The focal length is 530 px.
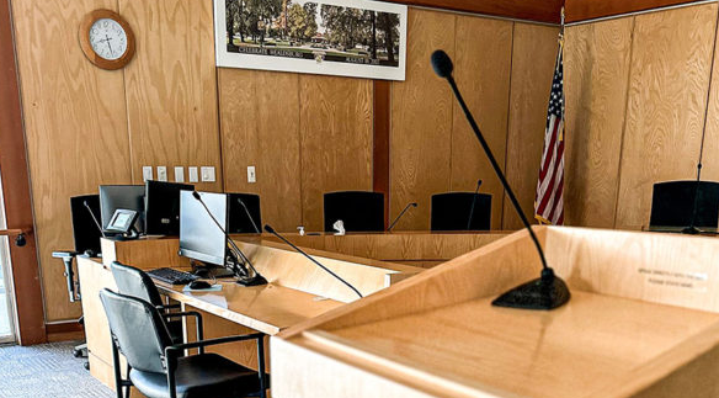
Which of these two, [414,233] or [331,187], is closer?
[414,233]

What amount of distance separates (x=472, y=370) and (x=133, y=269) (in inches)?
75.3

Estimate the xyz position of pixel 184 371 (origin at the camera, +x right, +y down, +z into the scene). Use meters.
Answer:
(-0.70, 0.69, 2.12)

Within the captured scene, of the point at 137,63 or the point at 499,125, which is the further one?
the point at 499,125

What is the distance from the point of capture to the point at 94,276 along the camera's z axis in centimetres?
300

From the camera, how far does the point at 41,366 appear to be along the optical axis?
11.1 feet

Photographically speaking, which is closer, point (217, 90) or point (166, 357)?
point (166, 357)

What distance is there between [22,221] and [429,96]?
3.47 metres

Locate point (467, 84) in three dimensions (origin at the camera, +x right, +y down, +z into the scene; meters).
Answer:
(1.06, -1.13, 5.15)

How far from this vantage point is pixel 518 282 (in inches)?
34.4

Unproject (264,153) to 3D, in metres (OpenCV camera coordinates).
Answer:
(-0.79, -0.38, 4.38)

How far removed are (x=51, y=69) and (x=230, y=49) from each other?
1.26 meters

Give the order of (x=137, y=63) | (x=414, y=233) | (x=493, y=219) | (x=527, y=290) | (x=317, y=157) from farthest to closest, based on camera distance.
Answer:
1. (x=493, y=219)
2. (x=317, y=157)
3. (x=137, y=63)
4. (x=414, y=233)
5. (x=527, y=290)

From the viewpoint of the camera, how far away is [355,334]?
686 mm

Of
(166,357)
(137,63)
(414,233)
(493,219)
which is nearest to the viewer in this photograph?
(166,357)

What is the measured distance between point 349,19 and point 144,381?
3450 millimetres

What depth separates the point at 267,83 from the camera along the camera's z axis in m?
4.32

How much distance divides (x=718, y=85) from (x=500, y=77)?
1.86m

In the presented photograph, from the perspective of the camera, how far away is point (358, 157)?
4.80 m

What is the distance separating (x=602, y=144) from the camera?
5258 millimetres

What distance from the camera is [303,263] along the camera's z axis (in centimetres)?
245

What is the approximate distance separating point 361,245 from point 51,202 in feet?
7.46

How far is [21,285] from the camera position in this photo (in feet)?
12.1
